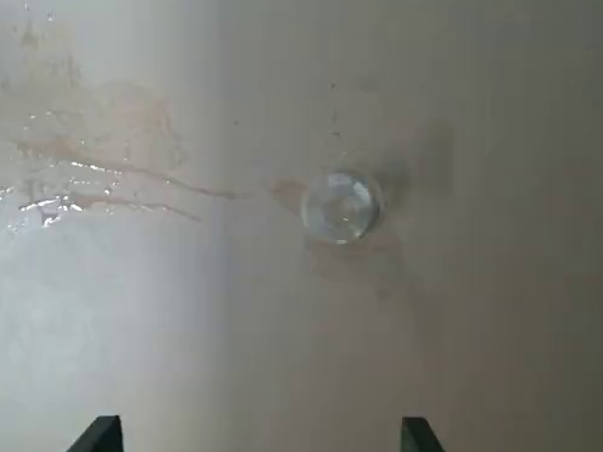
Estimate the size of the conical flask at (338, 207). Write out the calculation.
Actual size ≈ 9.9 cm
Edge pixels: (300, 207), (381, 207)
Apparent size = 381 - 300 = 81 px
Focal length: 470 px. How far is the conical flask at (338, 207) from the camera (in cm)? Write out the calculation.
Distance = focal length * actual size / apparent size = 470 * 9.9 / 81 = 57.4 cm
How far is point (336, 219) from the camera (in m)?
0.578
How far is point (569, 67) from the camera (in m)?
0.538
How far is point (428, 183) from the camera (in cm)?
56.6
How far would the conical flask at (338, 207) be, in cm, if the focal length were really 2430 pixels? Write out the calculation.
Distance = focal length * actual size / apparent size = 2430 * 9.9 / 81 = 297.0 cm
